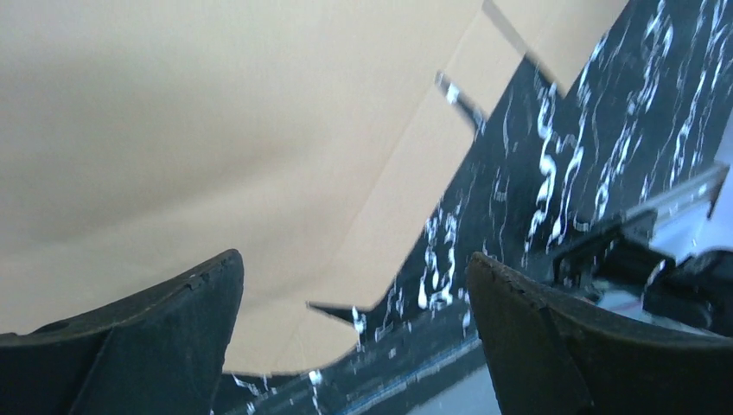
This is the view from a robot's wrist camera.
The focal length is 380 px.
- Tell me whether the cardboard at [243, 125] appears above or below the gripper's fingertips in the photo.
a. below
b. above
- b.
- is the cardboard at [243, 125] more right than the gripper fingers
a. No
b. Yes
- a.
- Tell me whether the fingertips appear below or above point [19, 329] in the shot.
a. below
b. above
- b.
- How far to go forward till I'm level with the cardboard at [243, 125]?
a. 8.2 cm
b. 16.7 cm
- a.
